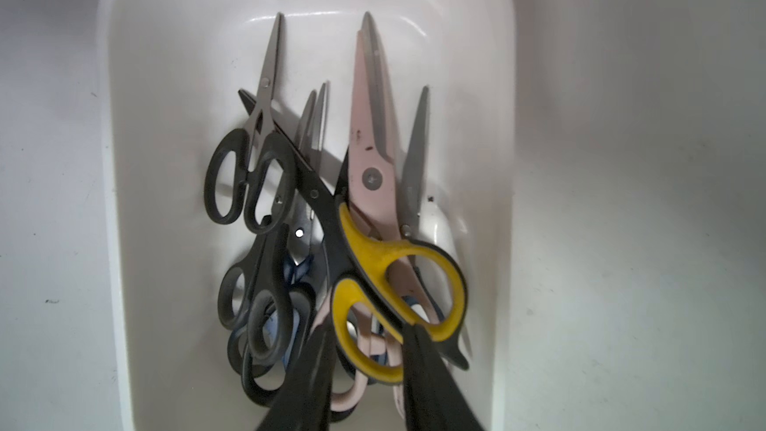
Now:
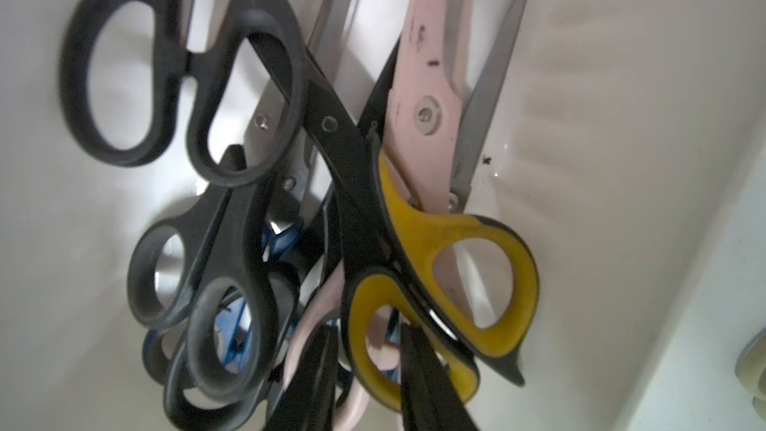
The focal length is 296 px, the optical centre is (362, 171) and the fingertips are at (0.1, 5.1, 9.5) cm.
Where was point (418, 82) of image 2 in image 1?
[362, 161]
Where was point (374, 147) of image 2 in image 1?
[336, 202]
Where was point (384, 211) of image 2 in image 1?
[343, 238]
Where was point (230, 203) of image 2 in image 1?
[265, 247]
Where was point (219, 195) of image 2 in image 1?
[260, 244]
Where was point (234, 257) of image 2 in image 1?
[267, 278]
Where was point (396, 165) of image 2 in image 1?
[359, 211]
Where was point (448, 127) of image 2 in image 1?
[387, 183]
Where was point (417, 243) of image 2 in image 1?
[367, 259]
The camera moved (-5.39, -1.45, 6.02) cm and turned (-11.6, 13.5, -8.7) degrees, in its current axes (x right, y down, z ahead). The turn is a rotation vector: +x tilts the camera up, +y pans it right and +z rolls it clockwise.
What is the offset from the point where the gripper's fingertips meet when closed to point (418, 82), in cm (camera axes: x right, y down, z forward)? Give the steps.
Same point in image 1: (362, 161)
Lens distortion: small
Corrected for the turn = (362, 161) rotated by (11.6, -13.5, 8.7) degrees = (296, 93)
Shift in x = 296 - 418 = -122 px
Pixels from centre = 296 - 362 = -66 px
Depth = (focal length * move right - pixels from centre * move ahead) / shift = (296 * (-5.39) - (-66) * 6.02) / (-122) = (-1595.44 - (-397.32)) / (-122) = -1198.12 / (-122) = 9.8 cm
Right of the camera ~ 1.9 cm
Down from the camera ~ -2.8 cm
From the fingertips = (right, down, depth) - fingertips = (1.9, -2.8, 9.8) - (0.1, 5.1, 9.5) = (1.8, -7.9, 0.3) cm
Between the fingers? no
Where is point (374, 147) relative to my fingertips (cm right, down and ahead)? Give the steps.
Same point in image 1: (336, 202)
Lens distortion: small
Corrected for the turn = (336, 202) rotated by (11.6, -13.5, 8.7) degrees = (263, 132)
Shift in x = 263 - 374 = -111 px
Pixels from centre = 263 - 362 = -99 px
Depth = (focal length * move right - pixels from centre * move ahead) / shift = (296 * (-5.39) - (-99) * 6.02) / (-111) = (-1595.44 - (-595.98)) / (-111) = -999.46 / (-111) = 9.0 cm
Right of the camera = (x - centre x) * depth / focal length = (374 - 362) * 9.0 / 296 = 0.4 cm
Down from the camera = (y - centre y) * depth / focal length = (147 - 171) * 9.0 / 296 = -0.7 cm
From the fingertips = (right, down, depth) - fingertips = (0.4, -0.7, 9.0) - (0.1, 5.1, 9.5) = (0.3, -5.8, -0.5) cm
Between the fingers? no
